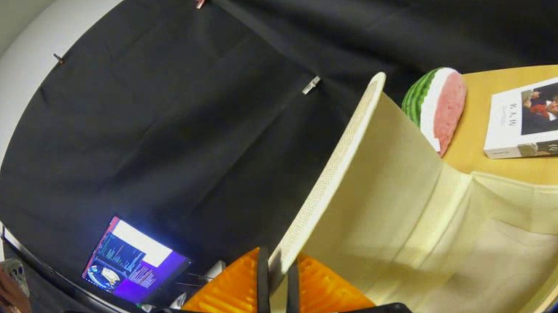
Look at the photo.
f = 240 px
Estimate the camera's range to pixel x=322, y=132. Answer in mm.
1049 mm.
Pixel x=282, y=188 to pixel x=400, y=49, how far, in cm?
78.8 cm.
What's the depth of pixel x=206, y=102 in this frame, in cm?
93.4 cm.
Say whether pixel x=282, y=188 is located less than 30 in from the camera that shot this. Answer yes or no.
No.
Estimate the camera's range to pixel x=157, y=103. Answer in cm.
90.6 cm.
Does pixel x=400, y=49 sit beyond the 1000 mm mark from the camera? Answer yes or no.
No.
